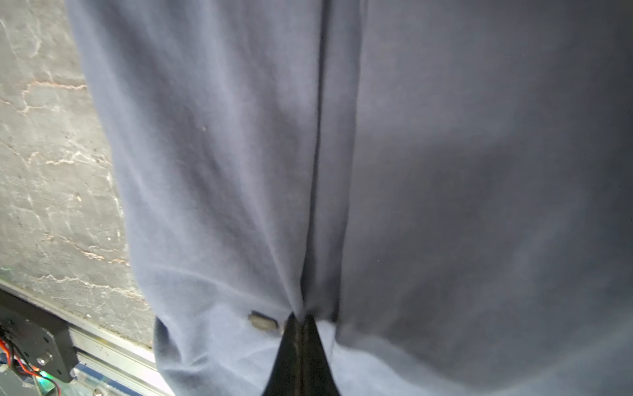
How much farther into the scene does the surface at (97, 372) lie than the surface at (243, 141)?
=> 12.7cm
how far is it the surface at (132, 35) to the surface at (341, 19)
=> 6.6cm
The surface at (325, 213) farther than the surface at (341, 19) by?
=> 2.4cm
